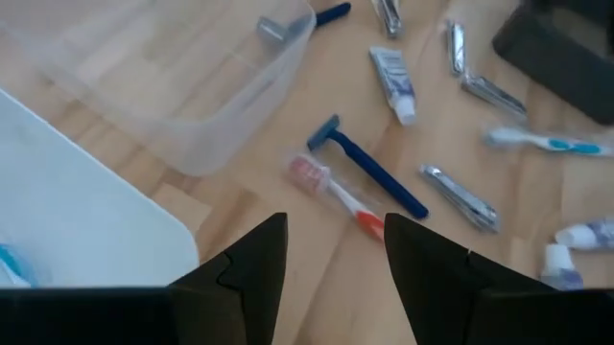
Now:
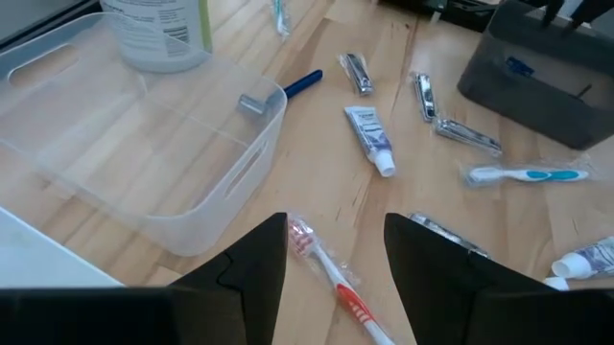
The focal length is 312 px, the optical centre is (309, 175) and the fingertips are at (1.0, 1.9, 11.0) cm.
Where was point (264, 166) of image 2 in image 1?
[278, 95]
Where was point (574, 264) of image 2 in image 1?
[579, 234]
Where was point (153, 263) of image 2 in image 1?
[159, 178]
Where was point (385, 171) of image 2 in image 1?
[404, 118]
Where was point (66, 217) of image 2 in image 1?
[71, 118]
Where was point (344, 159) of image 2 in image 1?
[363, 100]
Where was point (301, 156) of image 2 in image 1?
[319, 91]
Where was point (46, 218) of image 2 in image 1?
[50, 117]
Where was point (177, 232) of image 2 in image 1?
[185, 147]
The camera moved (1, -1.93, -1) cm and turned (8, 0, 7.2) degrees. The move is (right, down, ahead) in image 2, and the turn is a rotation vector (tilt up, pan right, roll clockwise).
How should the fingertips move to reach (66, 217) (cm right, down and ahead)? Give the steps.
Match in image 1: (71, 118)
Lens distortion: small
Corrected for the turn = (71, 118) rotated by (-8, 0, -7.2) degrees = (71, 192)
Shift in y = 192 - 217 = -25 px
Pixels from centre = 192 - 175 = 17 px
Depth = (focal length * move down - pixels from centre * move ahead) / shift = (312 * (-1.93) - 17 * (-1)) / (-25) = (-602.16 - (-17)) / (-25) = -585.16 / (-25) = 23.4 cm
Right of the camera ~ -18.5 cm
Down from the camera ~ 3.2 cm
From the fingertips = (right, down, depth) - fingertips = (-18.5, 3.2, 23.4) - (1.0, 1.9, 11.0) = (-19.5, 1.3, 12.4) cm
Between the fingers? no
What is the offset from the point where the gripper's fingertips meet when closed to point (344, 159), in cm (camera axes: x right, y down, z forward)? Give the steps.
Match in image 1: (363, 100)
Lens distortion: small
Corrected for the turn = (363, 100) rotated by (-8, 0, -7.2) degrees = (355, 139)
Shift in y = 139 - 159 = -20 px
Pixels from centre = 139 - 175 = -36 px
Depth = (focal length * move down - pixels from centre * move ahead) / shift = (312 * (-1.93) - (-36) * (-1)) / (-20) = (-602.16 - 36) / (-20) = -638.16 / (-20) = 31.9 cm
Right of the camera = (x - centre x) * depth / focal length = (344 - 309) * 31.9 / 312 = 3.6 cm
Down from the camera = (y - centre y) * depth / focal length = (159 - 175) * 31.9 / 312 = -1.6 cm
From the fingertips = (right, down, depth) - fingertips = (3.6, -1.6, 31.9) - (1.0, 1.9, 11.0) = (2.6, -3.5, 20.9) cm
Between the fingers? no
